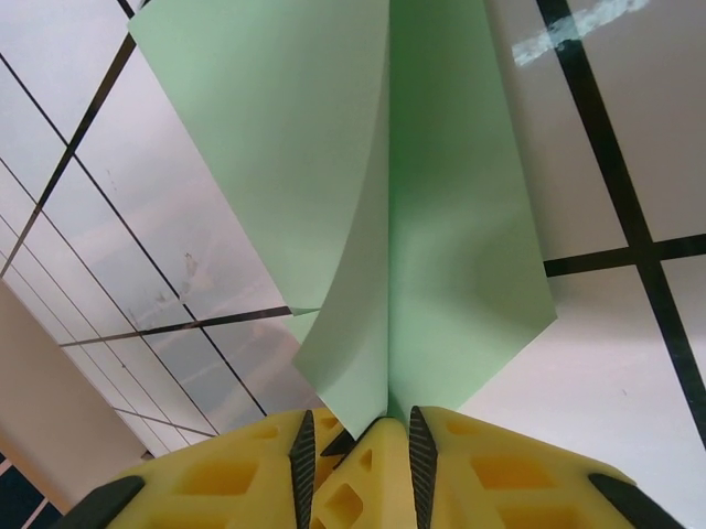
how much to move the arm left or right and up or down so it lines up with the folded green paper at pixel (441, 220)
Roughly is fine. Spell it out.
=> two centimetres to the right / four centimetres up
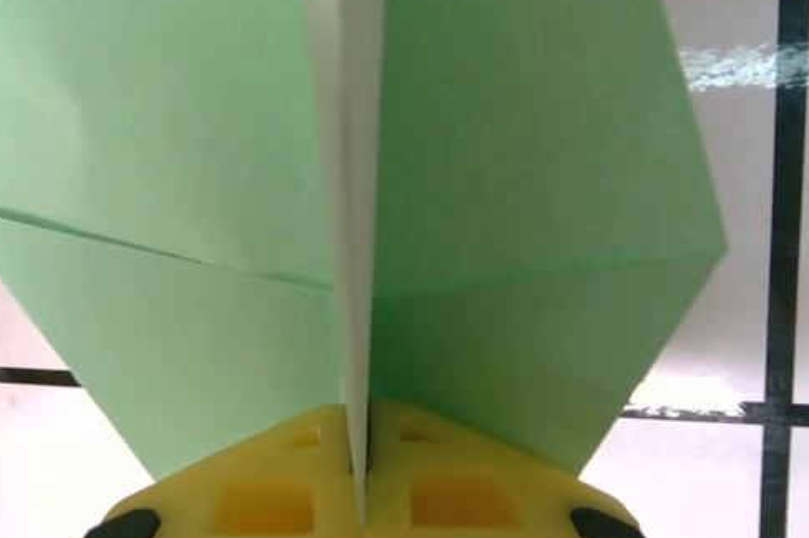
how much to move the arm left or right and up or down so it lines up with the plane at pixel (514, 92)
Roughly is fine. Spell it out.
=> two centimetres to the right / five centimetres up
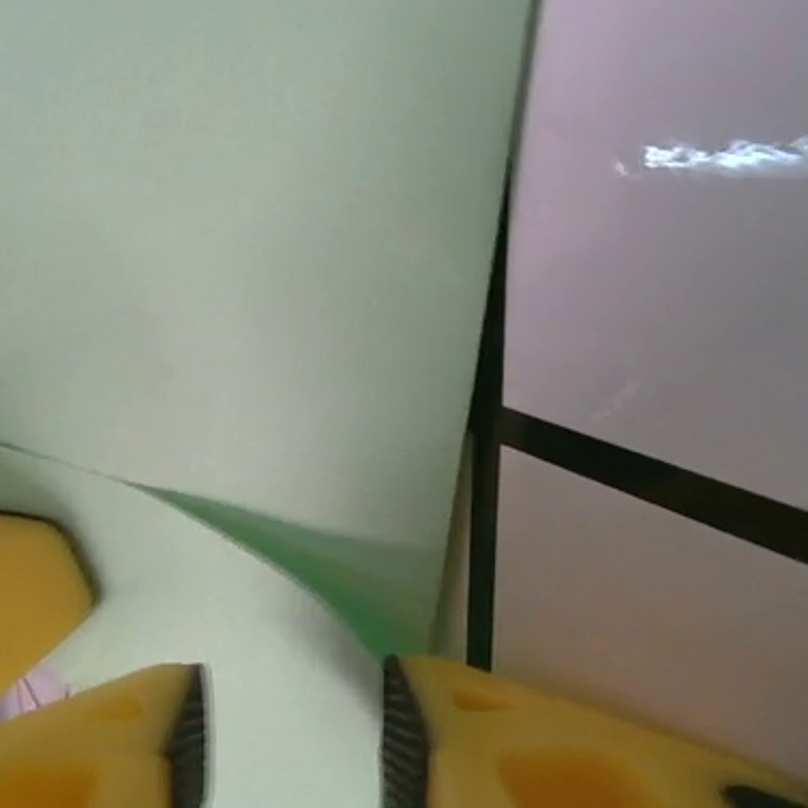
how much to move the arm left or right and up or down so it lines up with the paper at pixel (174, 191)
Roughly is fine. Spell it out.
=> one centimetre to the left / five centimetres up
